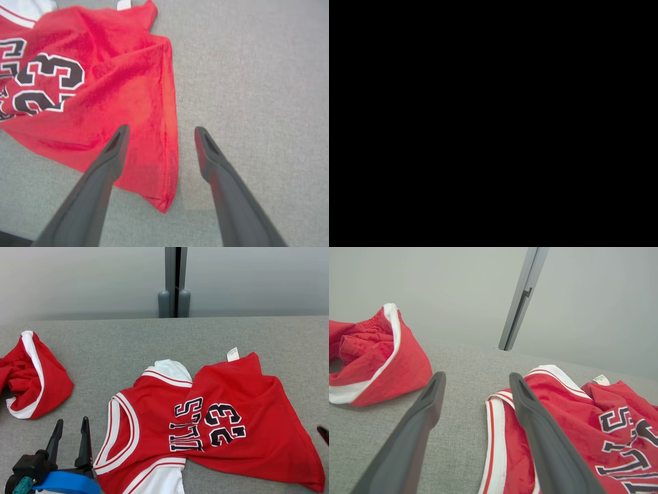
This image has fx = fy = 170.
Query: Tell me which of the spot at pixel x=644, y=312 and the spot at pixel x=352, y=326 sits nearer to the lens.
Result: the spot at pixel x=352, y=326
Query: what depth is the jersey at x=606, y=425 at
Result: about 0.207 m
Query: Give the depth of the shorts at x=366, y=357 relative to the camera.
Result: about 0.185 m
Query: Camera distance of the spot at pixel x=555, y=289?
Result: about 0.637 m
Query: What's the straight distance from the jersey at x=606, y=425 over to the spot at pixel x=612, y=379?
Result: about 0.318 m
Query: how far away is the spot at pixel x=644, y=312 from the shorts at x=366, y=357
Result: about 0.970 m
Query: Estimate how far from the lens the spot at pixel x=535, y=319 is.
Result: about 0.695 m
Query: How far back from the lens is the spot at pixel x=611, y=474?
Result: about 0.184 m
